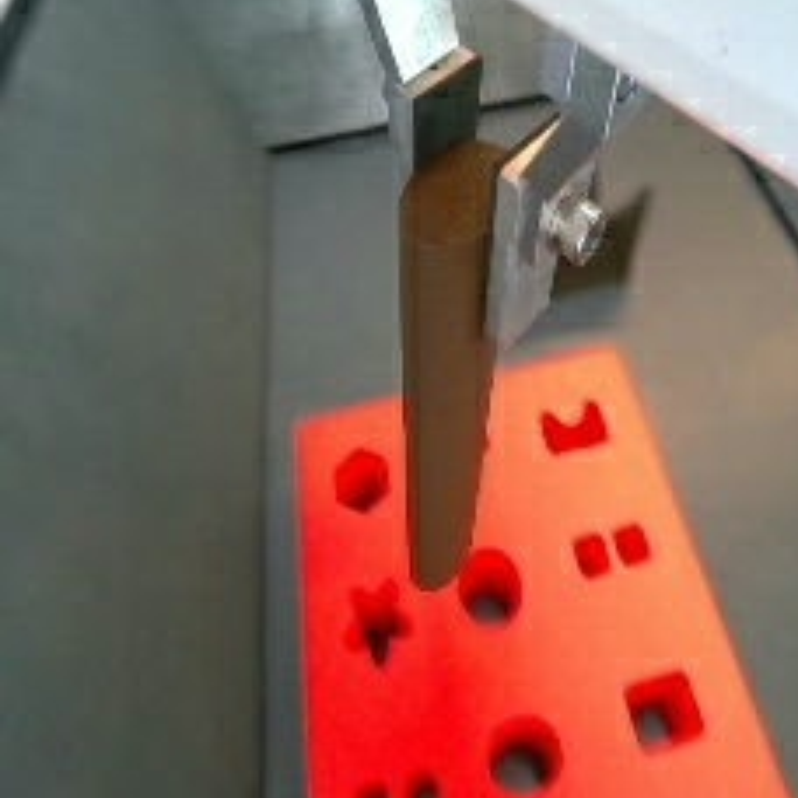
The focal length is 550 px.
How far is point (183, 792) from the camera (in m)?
0.279
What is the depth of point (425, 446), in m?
0.174
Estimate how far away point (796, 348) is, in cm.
44.8
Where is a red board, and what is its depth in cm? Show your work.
Location: (607, 670)
Endpoints: (303, 600), (706, 587)
Size in the image = √((706 - 303)² + (600 - 587)²) = 403 px
Physical size ≈ 22.8 cm
Depth = focal length · physical size / size in the image = 550 · 22.8 / 403 = 31.1 cm
